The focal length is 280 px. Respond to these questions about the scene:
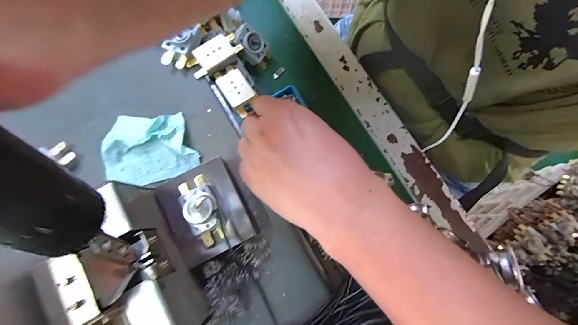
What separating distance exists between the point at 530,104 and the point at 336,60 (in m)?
0.198

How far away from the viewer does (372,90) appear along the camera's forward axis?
0.335m

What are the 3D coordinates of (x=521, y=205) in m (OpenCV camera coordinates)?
(0.584, 0.108, 0.713)

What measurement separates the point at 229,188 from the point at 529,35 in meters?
0.251

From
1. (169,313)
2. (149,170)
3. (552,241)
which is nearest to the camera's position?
(169,313)

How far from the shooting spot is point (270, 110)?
0.714 ft

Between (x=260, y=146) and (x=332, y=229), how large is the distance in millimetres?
80

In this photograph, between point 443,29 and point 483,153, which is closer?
point 443,29

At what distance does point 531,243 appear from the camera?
531mm

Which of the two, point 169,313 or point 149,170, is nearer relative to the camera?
point 169,313

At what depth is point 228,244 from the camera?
0.250 metres

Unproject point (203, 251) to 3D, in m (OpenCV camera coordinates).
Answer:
(-0.075, 0.078, 0.249)

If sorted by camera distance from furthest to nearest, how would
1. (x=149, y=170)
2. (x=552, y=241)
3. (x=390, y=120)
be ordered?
(x=552, y=241) > (x=390, y=120) > (x=149, y=170)

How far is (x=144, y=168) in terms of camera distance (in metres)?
0.283

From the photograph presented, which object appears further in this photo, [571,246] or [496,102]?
[571,246]

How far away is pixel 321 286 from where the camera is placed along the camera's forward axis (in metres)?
0.260

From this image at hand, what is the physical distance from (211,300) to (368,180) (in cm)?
17.5

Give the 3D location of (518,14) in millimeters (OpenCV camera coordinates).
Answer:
(153, -98, 188)

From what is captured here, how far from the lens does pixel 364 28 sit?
1.241ft

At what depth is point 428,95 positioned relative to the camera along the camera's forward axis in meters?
0.326

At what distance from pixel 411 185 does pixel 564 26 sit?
18.0 centimetres

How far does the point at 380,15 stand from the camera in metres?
0.364

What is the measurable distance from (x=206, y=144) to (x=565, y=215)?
665 millimetres
